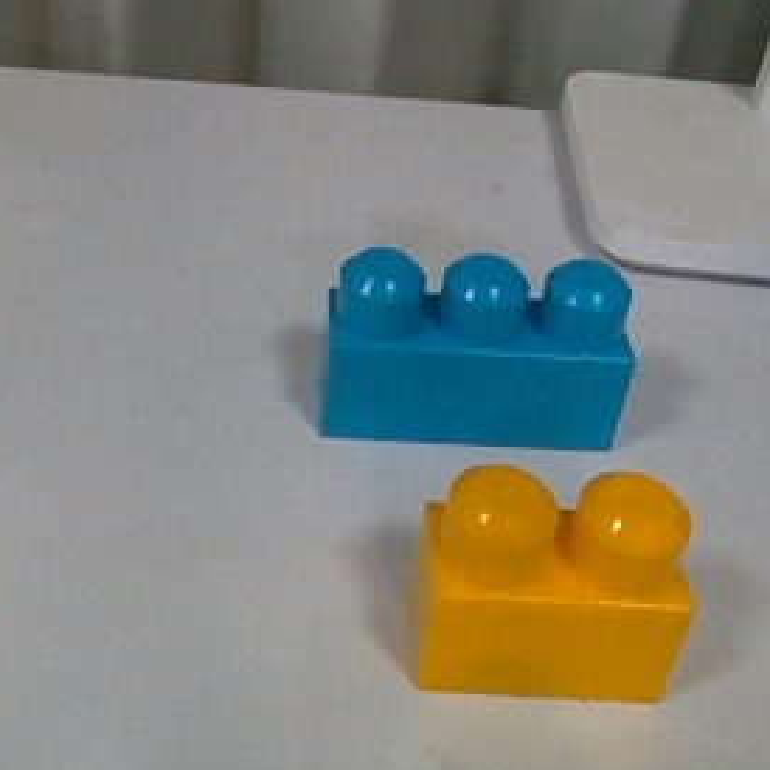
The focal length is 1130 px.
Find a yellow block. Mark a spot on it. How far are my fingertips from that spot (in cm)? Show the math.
Where the fingertips would meet: pixel (396, 487), depth ≈ 10.2 cm
Yellow block: pixel (543, 602), depth ≈ 27.5 cm
Ahead = object depth - fingertip depth = 27.5 - 10.2 = 17.3 cm
Right of the fingertips ≈ 5.4 cm
Down from the fingertips ≈ 6.0 cm
Total distance = sqrt(ahead^2 + right^2 + down^2) = sqrt(17.3^2 + 5.4^2 + 6.0^2) = 19.1 cm
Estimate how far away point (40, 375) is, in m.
0.400
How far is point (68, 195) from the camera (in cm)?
51.0
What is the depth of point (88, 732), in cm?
28.2
